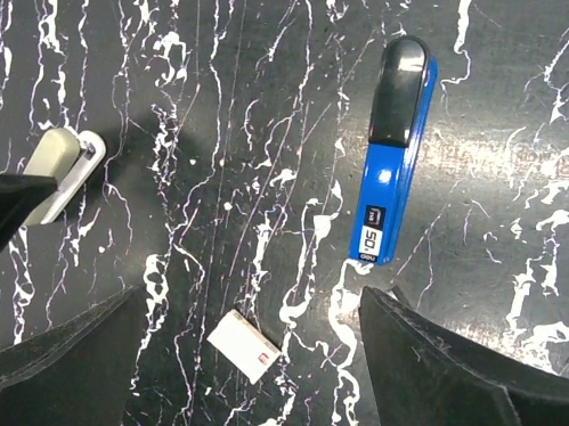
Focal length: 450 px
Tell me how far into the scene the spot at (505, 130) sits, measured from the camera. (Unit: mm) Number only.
313

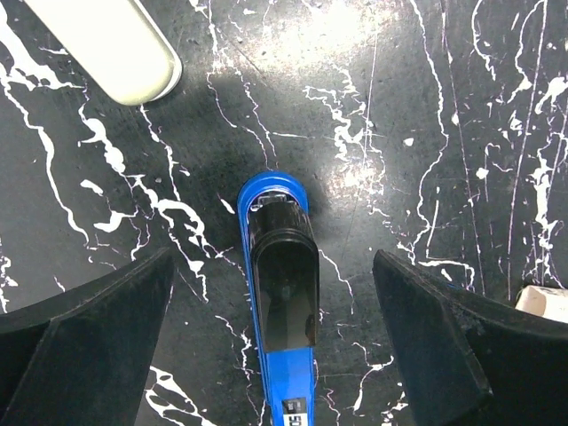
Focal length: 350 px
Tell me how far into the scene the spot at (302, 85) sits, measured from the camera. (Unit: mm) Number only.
170

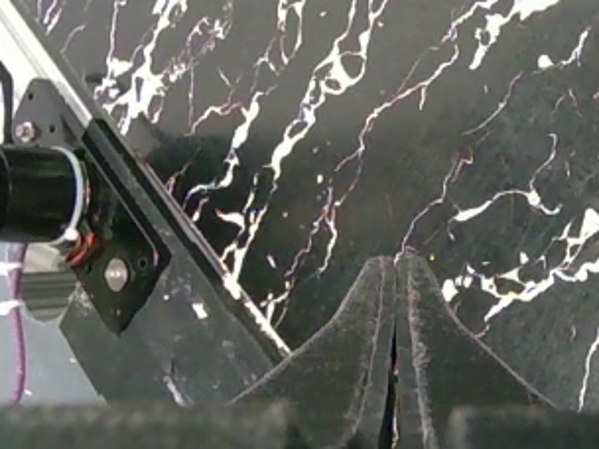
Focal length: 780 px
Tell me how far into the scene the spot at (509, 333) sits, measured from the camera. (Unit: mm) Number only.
324

